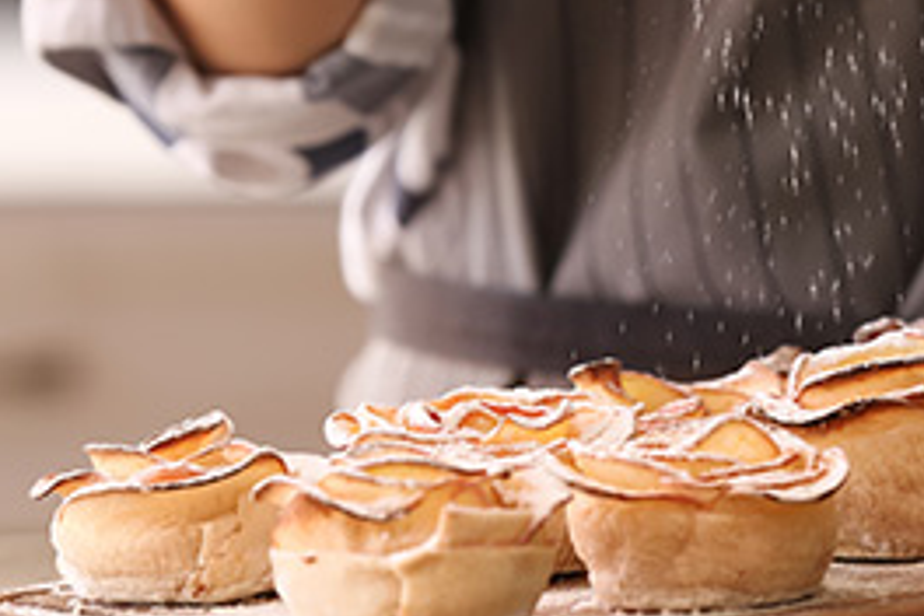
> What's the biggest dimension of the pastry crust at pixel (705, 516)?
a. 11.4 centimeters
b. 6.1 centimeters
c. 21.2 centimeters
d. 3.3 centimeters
b
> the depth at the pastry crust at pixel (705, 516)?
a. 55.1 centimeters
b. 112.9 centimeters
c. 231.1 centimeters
b
